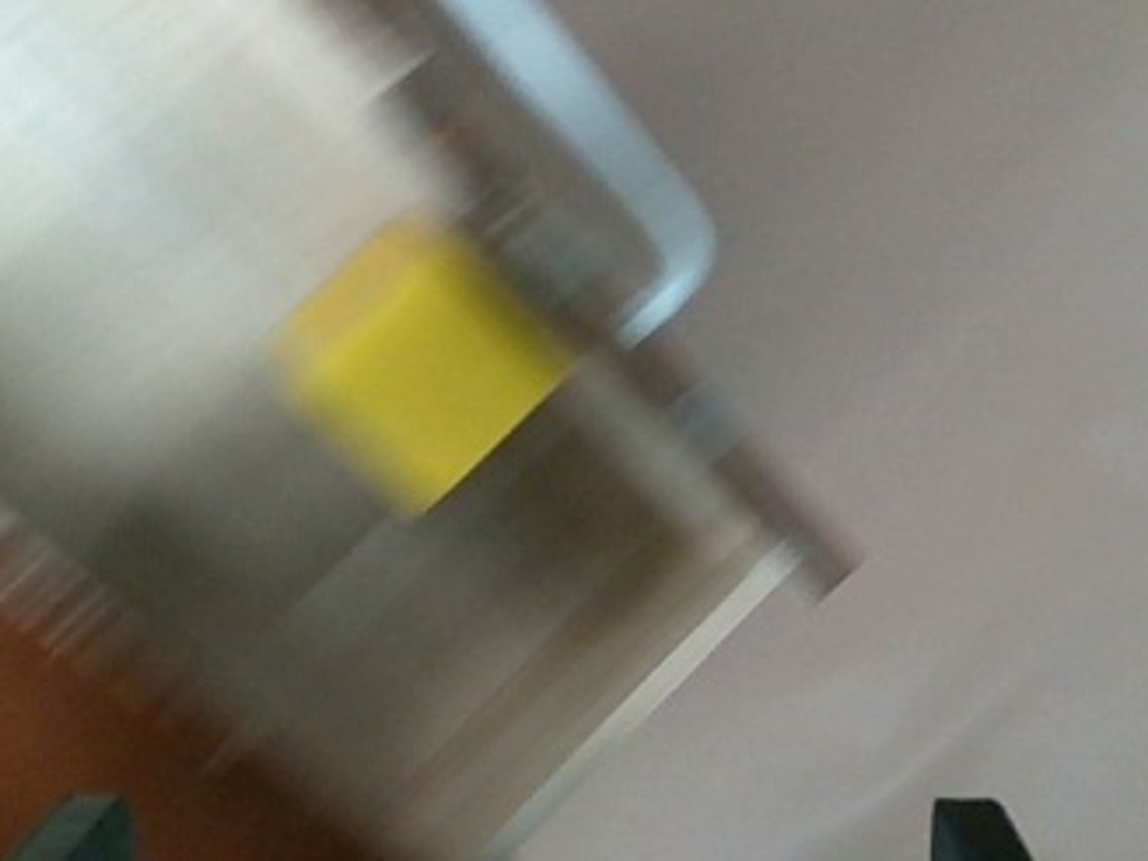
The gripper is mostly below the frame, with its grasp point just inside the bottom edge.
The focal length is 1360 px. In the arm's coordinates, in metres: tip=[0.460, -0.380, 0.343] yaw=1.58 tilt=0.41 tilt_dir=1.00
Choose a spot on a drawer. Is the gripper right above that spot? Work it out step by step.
Drawer: pixel (15, 288)
Where the gripper would land: (293, 333)
Gap right in the image ≈ -0.071 m
Gap up in the image ≈ 0.016 m
Image right, in the arm's axes = (cos(yaw), sin(yaw)) = (cos(1.58), sin(1.58)) = (-0.009, 1.000)
Image up, in the arm's axes = (-sin(yaw), cos(yaw)) = (-1.000, -0.009)
Move = gap right × image right + gap up × image up = -0.071 × (-0.009, 1.000) + 0.016 × (-1.000, -0.009) = (-0.015, -0.071) m
New position = tip + move = (0.460, -0.380) + (-0.015, -0.071) = (0.445, -0.451) m
Length of the move = √((-0.015)² + (-0.071)²) = 0.073 m
Lined up (within 0.02 m)? 0.073 ≥ 0.02, so no
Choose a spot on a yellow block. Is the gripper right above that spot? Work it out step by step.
Yellow block: pixel (411, 365)
Where the gripper would land: (293, 333)
Gap right in the image ≈ 0.026 m
Gap up in the image ≈ -0.005 m
Image right, in the arm's axes = (cos(yaw), sin(yaw)) = (cos(1.58), sin(1.58)) = (-0.009, 1.000)
Image up, in the arm's axes = (-sin(yaw), cos(yaw)) = (-1.000, -0.009)
Move = gap right × image right + gap up × image up = 0.026 × (-0.009, 1.000) + (-0.005) × (-1.000, -0.009) = (0.005, 0.026) m
New position = tip + move = (0.460, -0.380) + (0.005, 0.026) = (0.465, -0.354) m
Length of the move = √(0.005² + 0.026²) = 0.026 m
Lined up (within 0.02 m)? 0.026 ≥ 0.02, so no
